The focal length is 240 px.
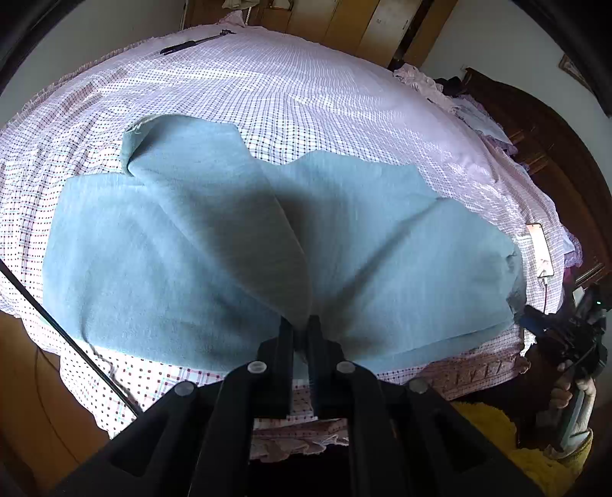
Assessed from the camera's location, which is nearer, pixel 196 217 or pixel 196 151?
pixel 196 217

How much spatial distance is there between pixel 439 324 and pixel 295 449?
163 mm

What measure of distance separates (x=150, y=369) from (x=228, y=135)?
0.213 meters

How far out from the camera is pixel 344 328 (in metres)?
0.160

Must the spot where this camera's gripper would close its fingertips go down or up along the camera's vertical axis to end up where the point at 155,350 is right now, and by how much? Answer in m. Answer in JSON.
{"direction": "down", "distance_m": 0.021}

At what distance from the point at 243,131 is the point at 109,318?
21.2 centimetres

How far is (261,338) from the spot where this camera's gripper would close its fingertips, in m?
0.029

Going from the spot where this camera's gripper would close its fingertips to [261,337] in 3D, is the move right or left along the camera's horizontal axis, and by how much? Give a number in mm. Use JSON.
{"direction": "left", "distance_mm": 22}

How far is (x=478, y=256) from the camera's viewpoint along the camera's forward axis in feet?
0.804

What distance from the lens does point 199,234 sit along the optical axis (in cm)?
15.4

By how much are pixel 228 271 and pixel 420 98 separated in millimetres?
1055

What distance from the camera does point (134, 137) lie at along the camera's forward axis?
0.507 feet

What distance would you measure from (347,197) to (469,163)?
1.613 ft

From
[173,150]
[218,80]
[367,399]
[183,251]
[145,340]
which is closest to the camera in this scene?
[367,399]

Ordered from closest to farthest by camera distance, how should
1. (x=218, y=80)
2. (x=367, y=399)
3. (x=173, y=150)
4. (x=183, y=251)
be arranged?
(x=367, y=399) → (x=183, y=251) → (x=173, y=150) → (x=218, y=80)

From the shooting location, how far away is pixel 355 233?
0.195 meters

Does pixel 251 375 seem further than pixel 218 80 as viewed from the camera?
No

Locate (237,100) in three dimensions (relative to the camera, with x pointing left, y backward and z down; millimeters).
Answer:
(79, -255, -215)

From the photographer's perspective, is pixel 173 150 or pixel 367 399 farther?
pixel 173 150

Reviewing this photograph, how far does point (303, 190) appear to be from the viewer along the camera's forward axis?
20.2cm

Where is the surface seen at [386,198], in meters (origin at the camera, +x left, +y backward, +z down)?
(-0.093, -0.224, -0.064)

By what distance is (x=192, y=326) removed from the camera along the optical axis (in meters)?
0.136

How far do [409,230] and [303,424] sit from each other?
19.9 cm

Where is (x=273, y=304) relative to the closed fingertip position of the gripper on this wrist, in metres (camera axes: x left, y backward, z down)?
(0.014, -0.012, -0.008)

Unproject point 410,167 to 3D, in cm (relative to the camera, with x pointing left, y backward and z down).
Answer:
(-15.1, -26.6, -12.3)

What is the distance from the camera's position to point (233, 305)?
149 millimetres

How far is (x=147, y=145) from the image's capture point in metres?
0.171
